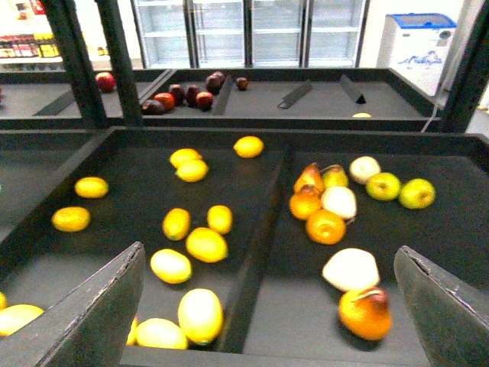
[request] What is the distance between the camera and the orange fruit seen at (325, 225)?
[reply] 64.6 centimetres.
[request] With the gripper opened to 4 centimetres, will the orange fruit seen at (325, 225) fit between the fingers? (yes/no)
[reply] No.
